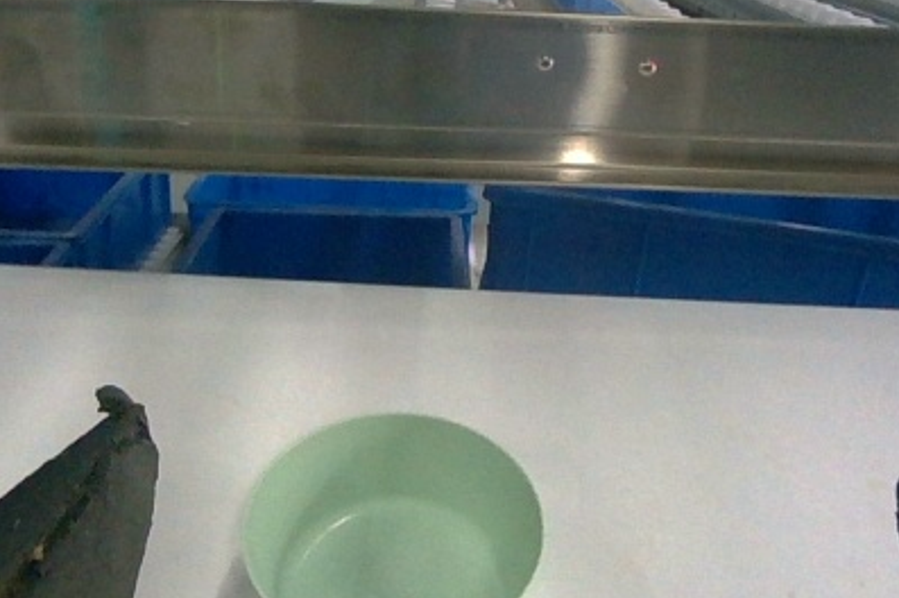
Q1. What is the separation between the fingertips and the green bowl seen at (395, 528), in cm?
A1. approximately 33.0 centimetres

